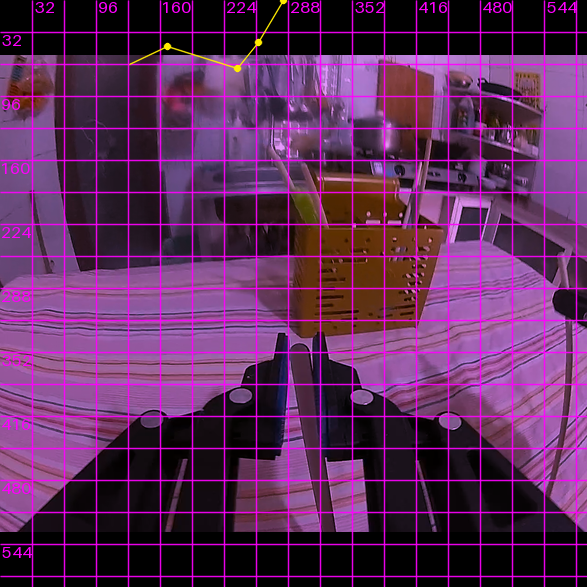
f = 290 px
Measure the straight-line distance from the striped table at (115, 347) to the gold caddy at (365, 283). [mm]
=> 286 millimeters
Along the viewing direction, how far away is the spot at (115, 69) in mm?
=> 903 millimeters
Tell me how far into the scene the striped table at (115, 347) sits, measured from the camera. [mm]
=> 275 millimeters
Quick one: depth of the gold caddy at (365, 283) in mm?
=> 292 millimeters
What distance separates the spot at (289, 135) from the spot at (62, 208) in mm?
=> 1374 millimeters
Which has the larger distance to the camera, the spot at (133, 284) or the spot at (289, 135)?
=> the spot at (289, 135)
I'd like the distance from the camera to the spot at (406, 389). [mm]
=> 252 millimeters
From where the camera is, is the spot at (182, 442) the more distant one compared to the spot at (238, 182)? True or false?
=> false
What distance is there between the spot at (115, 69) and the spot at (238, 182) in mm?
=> 1003 millimeters
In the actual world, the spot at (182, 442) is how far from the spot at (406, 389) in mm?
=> 238 millimeters
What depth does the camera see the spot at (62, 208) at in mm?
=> 1205 millimeters
